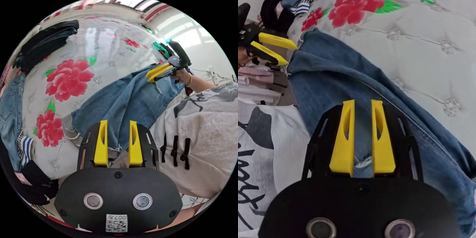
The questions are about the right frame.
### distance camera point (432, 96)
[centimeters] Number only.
17.5

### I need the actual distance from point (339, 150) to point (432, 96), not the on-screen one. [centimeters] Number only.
19.4

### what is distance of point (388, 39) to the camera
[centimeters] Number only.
19.8

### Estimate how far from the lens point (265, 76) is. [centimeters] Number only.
95.2

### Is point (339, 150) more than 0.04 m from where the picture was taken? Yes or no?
Yes.

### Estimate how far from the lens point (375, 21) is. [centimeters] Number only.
20.5

